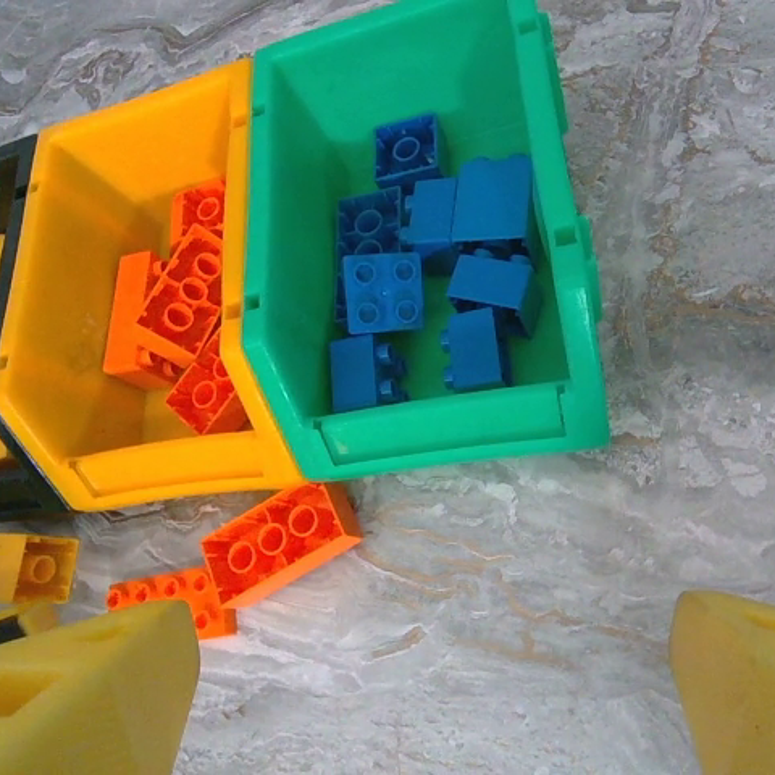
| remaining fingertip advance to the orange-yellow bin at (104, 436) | 193 millimetres |
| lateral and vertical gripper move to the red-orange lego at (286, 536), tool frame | 59 millimetres left, 97 millimetres down |
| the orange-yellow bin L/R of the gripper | left |
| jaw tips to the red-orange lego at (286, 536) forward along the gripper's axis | 143 millimetres |
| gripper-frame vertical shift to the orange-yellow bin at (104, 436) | 77 millimetres down |
